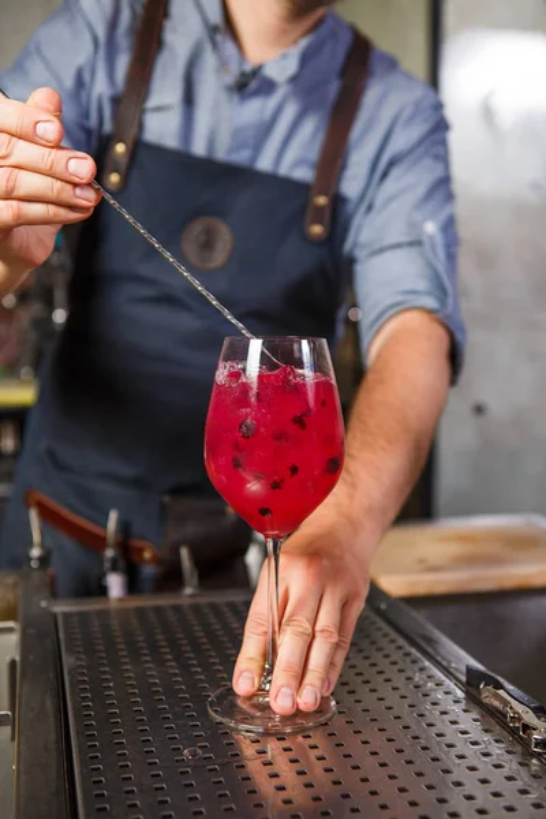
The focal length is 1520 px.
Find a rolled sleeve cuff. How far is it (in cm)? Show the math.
Location: (411, 294)
Endpoints: (366, 261), (464, 335)
Span in pixels = sqrt((464 - 366)^2 + (335 - 261)^2) = 123 px
Actual span: about 10.2 cm
Distance = focal length * actual span / span in pixels = 1520 * 10.2 / 123 = 126.0 cm
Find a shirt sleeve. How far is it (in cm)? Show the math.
Location: (410, 228)
Endpoints: (426, 89), (453, 378)
Span in pixels = sqrt((453 - 426)^2 + (378 - 89)^2) = 290 px
Actual span: about 24.9 cm
Distance = focal length * actual span / span in pixels = 1520 * 24.9 / 290 = 130.5 cm
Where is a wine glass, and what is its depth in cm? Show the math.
Location: (273, 474)
Endpoints: (265, 730), (276, 340)
Span in pixels = sqrt((276 - 265)^2 + (730 - 340)^2) = 390 px
Actual span: about 23.7 cm
Distance = focal length * actual span / span in pixels = 1520 * 23.7 / 390 = 92.4 cm
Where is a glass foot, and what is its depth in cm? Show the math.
Location: (264, 714)
Endpoints: (209, 707), (328, 720)
Span in pixels = sqrt((328 - 209)^2 + (720 - 707)^2) = 120 px
Actual span: about 7.2 cm
Distance = focal length * actual span / span in pixels = 1520 * 7.2 / 120 = 91.2 cm
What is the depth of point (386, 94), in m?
1.35
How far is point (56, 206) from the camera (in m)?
0.98
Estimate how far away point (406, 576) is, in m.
1.29
